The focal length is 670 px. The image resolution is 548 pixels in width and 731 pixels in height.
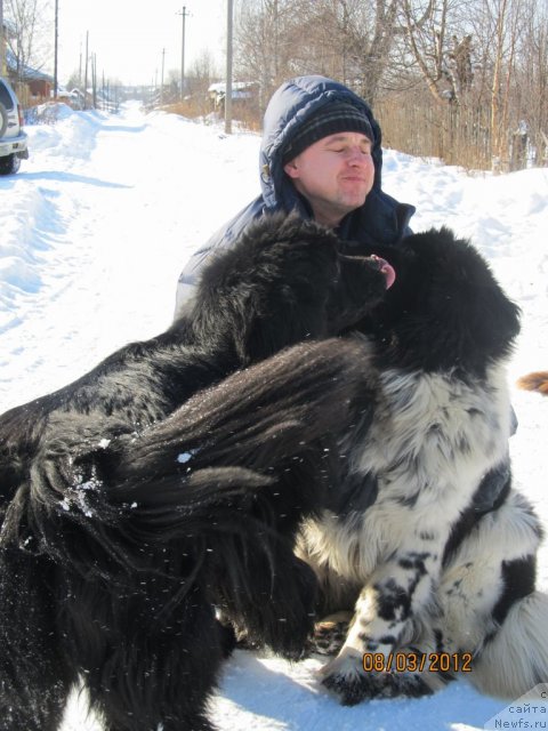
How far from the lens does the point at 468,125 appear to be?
37.2 ft

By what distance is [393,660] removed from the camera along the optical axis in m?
1.89

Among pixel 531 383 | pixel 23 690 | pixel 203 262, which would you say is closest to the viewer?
pixel 23 690

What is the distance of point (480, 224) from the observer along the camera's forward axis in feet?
25.0

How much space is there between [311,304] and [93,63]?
8277 centimetres

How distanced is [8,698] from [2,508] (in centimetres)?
38

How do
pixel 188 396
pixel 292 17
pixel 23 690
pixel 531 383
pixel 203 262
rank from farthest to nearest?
pixel 292 17
pixel 531 383
pixel 203 262
pixel 188 396
pixel 23 690

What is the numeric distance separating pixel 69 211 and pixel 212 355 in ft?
31.3

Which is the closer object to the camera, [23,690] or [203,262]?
[23,690]

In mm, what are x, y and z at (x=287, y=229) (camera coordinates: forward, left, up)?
(2002, -39, 408)

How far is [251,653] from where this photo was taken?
2068 mm

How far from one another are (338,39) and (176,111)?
29707mm

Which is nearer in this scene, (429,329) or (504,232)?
(429,329)

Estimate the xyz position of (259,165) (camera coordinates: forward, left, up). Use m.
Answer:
(2.71, 0.06, 0.81)

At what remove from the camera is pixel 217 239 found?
267 centimetres

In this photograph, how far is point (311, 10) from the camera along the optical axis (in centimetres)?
1616

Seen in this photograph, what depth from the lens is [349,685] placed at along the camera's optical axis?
1846 mm

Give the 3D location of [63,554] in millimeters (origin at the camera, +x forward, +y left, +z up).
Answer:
(1305, 411, -368)

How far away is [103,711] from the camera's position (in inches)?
56.9

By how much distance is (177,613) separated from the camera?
1.38 m

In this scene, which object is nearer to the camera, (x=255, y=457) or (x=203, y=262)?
(x=255, y=457)

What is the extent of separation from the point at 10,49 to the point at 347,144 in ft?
103

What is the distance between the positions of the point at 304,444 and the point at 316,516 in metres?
0.35
